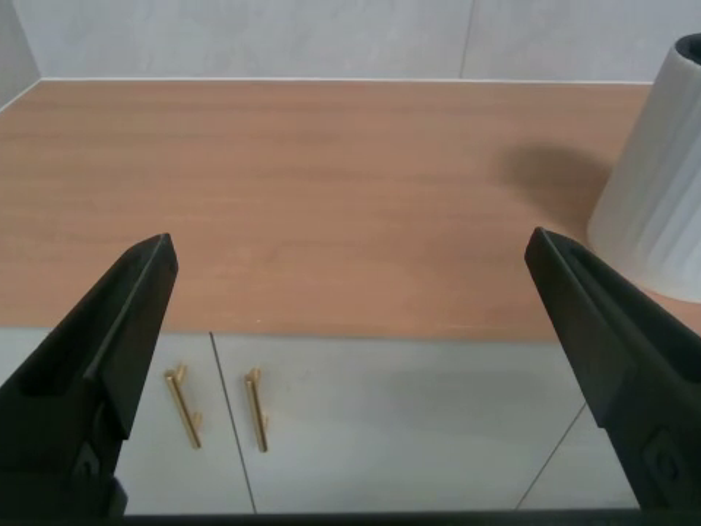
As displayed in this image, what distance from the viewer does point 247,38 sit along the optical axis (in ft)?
2.686

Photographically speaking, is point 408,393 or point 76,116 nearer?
point 408,393

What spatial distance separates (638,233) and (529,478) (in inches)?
16.16

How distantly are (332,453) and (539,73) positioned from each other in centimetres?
74.7

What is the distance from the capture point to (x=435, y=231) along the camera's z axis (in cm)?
53.2

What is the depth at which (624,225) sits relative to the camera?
45.6cm

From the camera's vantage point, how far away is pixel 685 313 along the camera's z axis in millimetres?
449

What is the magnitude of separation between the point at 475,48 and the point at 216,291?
66.6 centimetres

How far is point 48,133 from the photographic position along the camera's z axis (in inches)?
27.06

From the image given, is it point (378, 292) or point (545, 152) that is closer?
point (378, 292)

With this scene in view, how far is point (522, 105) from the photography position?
0.803m

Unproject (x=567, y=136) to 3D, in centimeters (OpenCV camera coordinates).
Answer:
(31.9, -18.8, 72.1)

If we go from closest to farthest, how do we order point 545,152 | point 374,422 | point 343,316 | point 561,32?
point 343,316, point 374,422, point 545,152, point 561,32

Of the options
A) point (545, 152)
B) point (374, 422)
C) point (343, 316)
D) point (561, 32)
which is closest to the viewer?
point (343, 316)

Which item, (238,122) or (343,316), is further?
(238,122)

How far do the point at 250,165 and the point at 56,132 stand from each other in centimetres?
33.2

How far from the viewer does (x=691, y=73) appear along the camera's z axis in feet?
1.216

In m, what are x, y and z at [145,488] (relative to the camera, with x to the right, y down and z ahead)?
(-0.321, 0.352, 0.707)

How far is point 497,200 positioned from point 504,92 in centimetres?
35.7

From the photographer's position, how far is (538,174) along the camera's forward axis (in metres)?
0.633

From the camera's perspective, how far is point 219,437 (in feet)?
1.875

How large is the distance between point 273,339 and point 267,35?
2.024ft

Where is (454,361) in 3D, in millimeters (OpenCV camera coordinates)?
(96, 92, 448)
